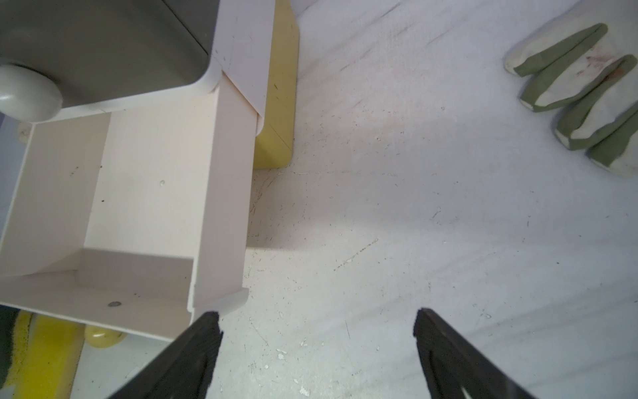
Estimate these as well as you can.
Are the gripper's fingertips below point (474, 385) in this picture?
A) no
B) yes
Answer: A
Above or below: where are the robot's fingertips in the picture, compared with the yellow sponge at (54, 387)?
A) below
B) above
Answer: B
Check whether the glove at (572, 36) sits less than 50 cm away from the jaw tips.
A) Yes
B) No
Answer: A
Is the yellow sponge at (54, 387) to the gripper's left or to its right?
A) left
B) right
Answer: A
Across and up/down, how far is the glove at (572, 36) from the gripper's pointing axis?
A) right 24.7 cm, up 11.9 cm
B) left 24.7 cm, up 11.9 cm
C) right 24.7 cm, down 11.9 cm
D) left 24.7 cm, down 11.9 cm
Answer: A
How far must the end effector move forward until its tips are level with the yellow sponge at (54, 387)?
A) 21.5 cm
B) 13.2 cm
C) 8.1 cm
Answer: C
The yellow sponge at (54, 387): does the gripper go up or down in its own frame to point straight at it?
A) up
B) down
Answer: B
